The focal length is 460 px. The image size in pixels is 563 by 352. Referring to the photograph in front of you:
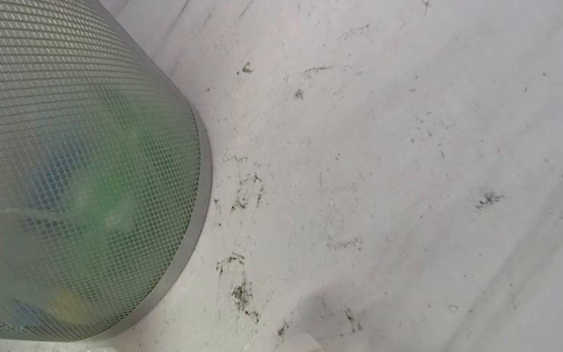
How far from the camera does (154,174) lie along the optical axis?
288 mm

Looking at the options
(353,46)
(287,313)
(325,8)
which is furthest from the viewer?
(325,8)

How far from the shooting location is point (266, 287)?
295mm

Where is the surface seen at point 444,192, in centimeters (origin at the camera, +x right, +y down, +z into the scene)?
(9.3, 0.9, 27.1)

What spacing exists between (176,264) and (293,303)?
91 mm

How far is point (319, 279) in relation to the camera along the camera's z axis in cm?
28.2

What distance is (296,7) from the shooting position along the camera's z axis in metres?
0.371

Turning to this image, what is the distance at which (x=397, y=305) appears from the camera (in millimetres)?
258

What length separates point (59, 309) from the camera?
0.879 feet

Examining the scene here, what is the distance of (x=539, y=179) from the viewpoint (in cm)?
25.3

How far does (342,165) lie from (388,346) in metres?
0.109

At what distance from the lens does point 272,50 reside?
14.38 inches

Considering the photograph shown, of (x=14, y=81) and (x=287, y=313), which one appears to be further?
(x=287, y=313)

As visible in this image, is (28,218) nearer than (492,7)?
Yes

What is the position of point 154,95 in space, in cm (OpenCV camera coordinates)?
(-8.3, -4.8, 29.7)

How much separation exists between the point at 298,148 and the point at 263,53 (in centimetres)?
9.0

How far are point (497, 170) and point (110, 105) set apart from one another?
0.218 metres

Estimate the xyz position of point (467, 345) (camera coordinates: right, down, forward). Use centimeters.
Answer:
(9.4, 8.1, 23.7)

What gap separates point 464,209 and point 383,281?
59mm

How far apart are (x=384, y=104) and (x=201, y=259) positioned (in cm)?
15.9

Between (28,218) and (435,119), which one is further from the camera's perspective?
(435,119)

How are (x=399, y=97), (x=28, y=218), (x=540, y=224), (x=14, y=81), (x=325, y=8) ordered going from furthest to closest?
(x=325, y=8), (x=399, y=97), (x=540, y=224), (x=28, y=218), (x=14, y=81)

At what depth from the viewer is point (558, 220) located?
0.794 ft
